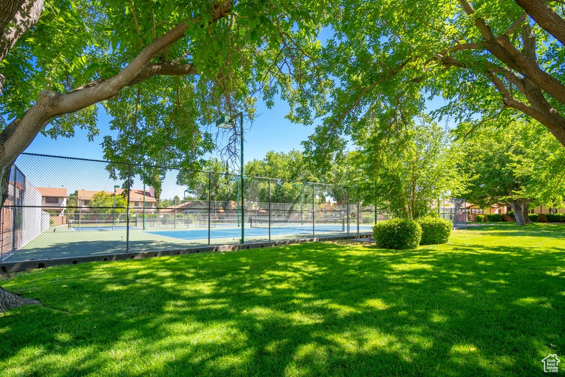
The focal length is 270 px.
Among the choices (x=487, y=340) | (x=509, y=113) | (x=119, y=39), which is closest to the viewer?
(x=487, y=340)

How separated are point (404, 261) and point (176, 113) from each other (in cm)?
814

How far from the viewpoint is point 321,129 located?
10.6 m

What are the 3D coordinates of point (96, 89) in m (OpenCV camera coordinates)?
(-2.67, -1.42, 3.92)

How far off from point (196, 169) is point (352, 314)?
27.4 ft

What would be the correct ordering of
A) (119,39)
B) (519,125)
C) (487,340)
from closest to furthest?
(487,340) → (119,39) → (519,125)

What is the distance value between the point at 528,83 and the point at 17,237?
628 inches

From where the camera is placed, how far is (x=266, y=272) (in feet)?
20.5

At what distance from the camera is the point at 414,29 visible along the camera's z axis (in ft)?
24.1

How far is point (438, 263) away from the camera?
7270mm

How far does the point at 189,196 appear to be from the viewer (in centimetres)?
1110

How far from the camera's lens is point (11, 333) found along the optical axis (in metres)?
3.02

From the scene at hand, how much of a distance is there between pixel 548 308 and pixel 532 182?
48.7ft

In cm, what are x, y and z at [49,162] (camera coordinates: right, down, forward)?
(-628, -69, 734)

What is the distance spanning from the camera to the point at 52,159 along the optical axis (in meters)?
7.29

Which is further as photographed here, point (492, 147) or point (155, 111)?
point (492, 147)

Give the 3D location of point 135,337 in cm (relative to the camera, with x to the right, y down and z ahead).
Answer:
(-161, 164, 299)

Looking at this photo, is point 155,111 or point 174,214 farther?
point 174,214

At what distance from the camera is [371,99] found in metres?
10.2

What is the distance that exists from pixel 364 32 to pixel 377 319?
9.16 metres

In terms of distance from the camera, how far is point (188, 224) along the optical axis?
19078 mm

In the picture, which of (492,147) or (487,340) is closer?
(487,340)

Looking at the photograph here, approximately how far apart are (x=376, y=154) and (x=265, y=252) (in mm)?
6016
